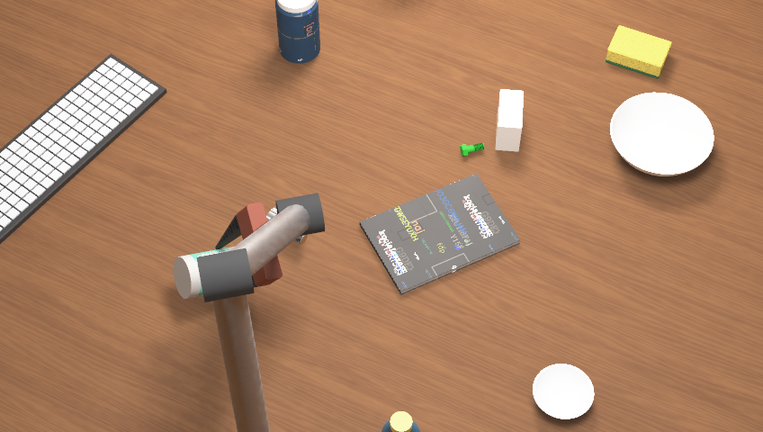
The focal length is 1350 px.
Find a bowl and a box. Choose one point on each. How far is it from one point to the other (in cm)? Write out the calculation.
Bowl: at (563, 391), depth: about 198.5 cm
Box: at (509, 120), depth: about 219.2 cm
Offset across the image: about 41.8 cm
Depth offset = 219.2 - 198.5 = 20.7 cm
Total distance = sqrt(offset across the image^2 + depth offset^2) = sqrt(41.8^2 + 20.7^2) = 46.6 cm
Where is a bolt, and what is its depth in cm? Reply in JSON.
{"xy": [471, 148], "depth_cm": 222.2}
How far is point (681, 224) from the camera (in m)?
2.16
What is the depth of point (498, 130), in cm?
219.3
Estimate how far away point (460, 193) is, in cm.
217.6
